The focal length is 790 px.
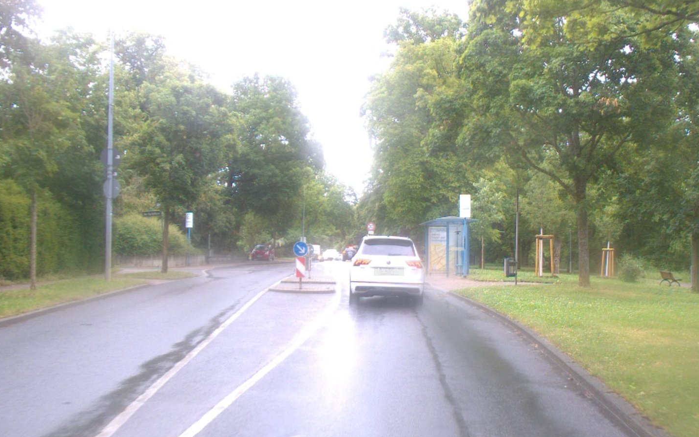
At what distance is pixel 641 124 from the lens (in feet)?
73.4

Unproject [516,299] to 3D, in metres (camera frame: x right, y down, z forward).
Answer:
(4.05, 1.88, 18.86)

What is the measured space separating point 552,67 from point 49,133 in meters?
12.4

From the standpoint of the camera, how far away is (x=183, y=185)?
3028 centimetres

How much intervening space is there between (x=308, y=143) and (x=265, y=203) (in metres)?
10.0

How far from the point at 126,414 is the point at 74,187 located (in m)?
23.7

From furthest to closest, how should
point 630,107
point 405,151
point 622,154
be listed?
point 405,151
point 622,154
point 630,107

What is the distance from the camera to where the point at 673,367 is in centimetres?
898

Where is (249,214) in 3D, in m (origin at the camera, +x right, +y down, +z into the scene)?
(-9.61, -0.40, 76.99)

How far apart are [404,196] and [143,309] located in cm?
3277

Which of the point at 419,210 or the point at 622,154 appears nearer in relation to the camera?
the point at 622,154

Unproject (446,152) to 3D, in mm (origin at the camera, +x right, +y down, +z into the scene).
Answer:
(3109, -1997, 25033)

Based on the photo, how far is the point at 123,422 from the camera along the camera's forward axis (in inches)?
259

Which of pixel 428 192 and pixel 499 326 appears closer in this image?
pixel 499 326

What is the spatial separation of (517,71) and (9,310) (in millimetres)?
14140

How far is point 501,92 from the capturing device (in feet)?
79.9

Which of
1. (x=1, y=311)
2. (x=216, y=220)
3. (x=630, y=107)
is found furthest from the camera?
(x=216, y=220)

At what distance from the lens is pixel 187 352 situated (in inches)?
415

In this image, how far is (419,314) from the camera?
1782 cm

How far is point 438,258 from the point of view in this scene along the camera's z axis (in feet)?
118

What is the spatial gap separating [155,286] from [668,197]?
19.8 meters

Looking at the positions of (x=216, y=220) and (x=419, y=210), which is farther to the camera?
(x=216, y=220)

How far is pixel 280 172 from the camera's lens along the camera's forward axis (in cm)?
6565
